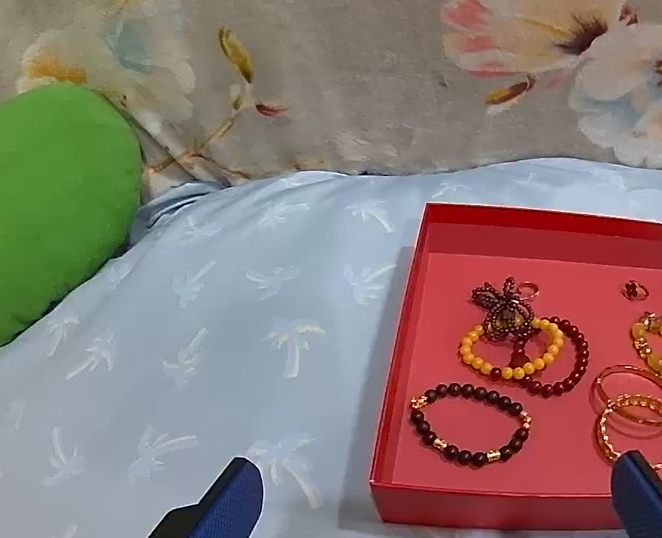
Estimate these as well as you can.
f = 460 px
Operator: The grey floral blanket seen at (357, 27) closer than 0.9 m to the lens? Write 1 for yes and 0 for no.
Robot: 1
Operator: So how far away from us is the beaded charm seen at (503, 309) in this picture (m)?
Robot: 0.304
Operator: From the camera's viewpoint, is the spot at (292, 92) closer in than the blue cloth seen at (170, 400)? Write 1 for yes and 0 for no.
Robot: 0
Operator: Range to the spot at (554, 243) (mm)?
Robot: 343
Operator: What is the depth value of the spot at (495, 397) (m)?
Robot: 0.255
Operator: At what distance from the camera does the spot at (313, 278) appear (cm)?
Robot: 36.9
